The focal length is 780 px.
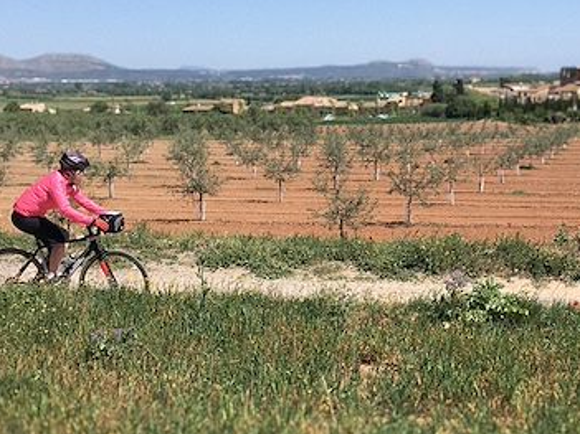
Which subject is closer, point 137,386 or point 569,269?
point 137,386

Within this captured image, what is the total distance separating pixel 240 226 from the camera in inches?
1040

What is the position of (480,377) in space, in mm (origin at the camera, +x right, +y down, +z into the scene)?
(1360, 1145, 5570)

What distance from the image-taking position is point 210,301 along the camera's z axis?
821cm

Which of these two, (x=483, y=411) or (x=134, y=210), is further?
(x=134, y=210)

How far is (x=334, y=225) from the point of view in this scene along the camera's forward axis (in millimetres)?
24752

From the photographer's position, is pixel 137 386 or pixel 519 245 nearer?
pixel 137 386

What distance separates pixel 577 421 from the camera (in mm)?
4611

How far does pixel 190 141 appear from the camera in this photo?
39719 mm

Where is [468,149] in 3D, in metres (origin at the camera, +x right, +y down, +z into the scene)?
(13.14, -4.98, 56.61)

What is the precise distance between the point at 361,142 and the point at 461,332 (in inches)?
1727

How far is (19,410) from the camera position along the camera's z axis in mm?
4780

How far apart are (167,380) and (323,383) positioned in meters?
1.06

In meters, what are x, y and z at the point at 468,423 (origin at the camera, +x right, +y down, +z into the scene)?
(1.07, 1.23, 4.66)

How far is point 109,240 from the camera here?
13.6 meters

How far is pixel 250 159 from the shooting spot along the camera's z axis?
146ft

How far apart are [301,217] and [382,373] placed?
77.2 feet

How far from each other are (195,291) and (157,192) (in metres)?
30.5

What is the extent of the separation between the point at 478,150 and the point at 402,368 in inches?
2026

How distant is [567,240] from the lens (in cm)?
1213

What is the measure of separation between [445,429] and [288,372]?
1451 millimetres

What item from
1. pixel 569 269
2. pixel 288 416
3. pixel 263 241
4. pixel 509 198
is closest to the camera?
pixel 288 416

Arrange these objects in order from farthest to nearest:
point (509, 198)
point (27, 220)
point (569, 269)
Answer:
point (509, 198) → point (569, 269) → point (27, 220)
